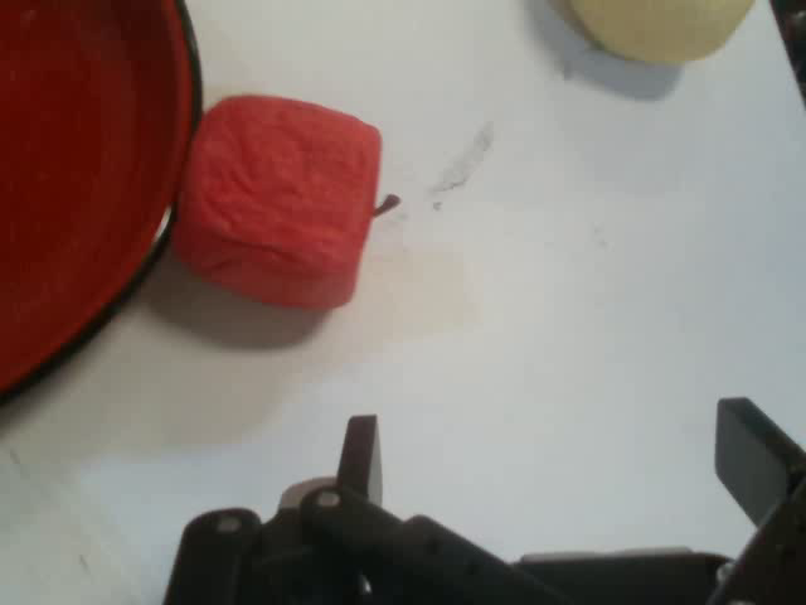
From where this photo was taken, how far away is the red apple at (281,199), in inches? 9.1 inches.
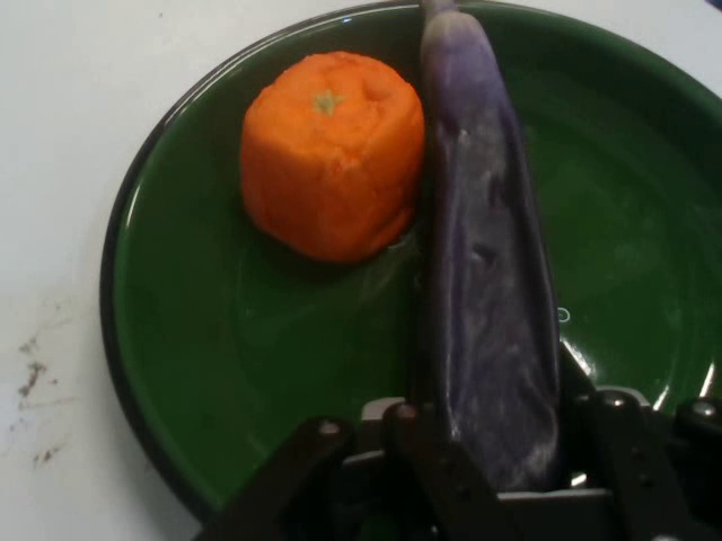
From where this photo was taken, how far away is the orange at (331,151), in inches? 8.3 inches.
